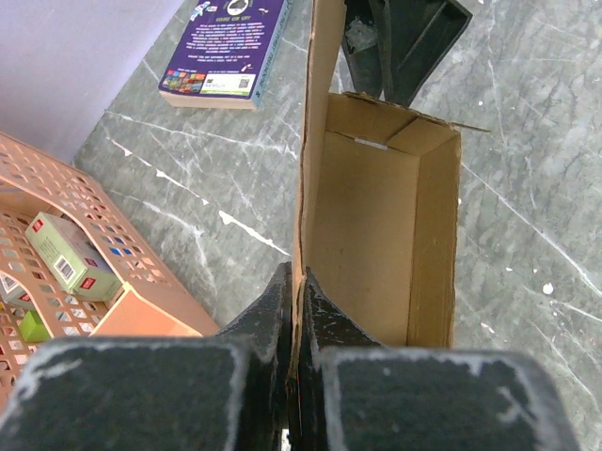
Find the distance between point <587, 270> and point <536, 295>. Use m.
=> 0.039 metres
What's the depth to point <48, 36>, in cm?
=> 45.4 centimetres
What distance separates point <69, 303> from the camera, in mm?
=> 367 millimetres
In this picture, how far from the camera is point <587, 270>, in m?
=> 0.267 metres
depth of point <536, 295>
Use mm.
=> 274 millimetres
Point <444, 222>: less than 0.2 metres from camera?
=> no
